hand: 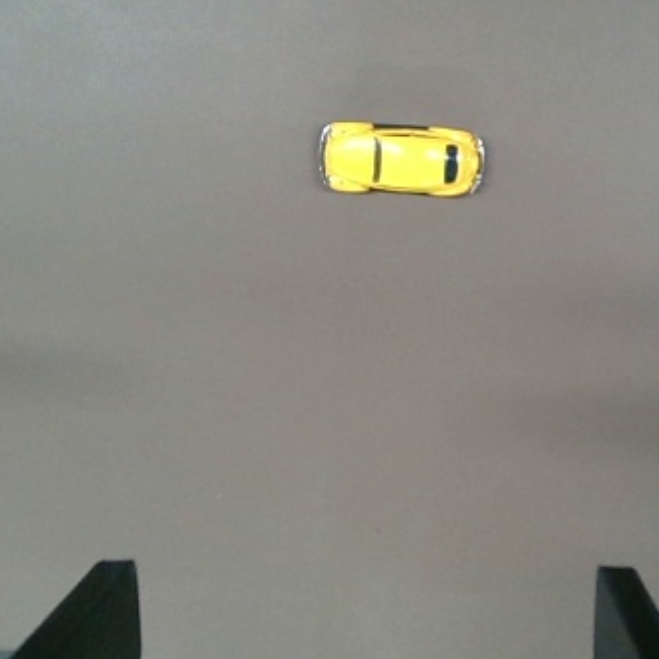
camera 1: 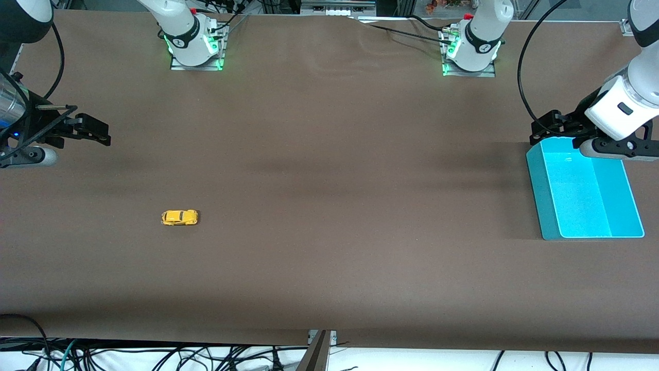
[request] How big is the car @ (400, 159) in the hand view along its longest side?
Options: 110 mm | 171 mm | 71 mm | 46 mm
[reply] 110 mm
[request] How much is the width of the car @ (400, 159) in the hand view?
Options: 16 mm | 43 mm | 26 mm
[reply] 43 mm
